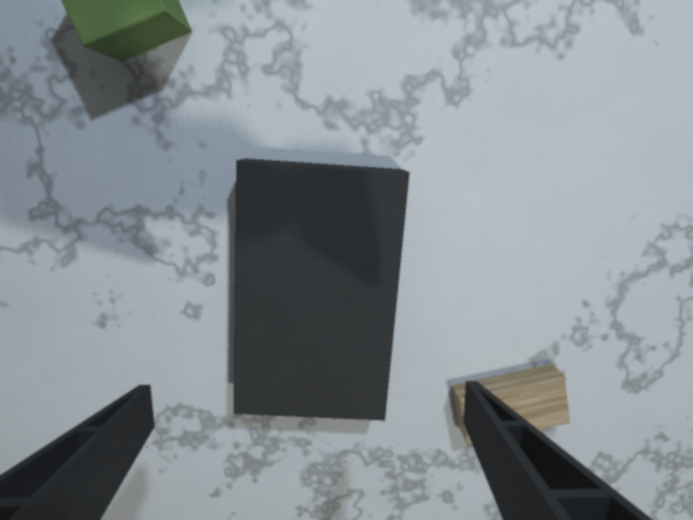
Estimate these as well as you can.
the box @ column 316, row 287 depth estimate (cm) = 24.5
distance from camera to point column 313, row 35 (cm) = 24.1
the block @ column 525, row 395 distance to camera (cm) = 27.5
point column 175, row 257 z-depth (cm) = 26.8
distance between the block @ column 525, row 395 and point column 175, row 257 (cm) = 21.8
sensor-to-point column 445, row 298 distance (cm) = 27.8
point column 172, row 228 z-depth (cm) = 26.3
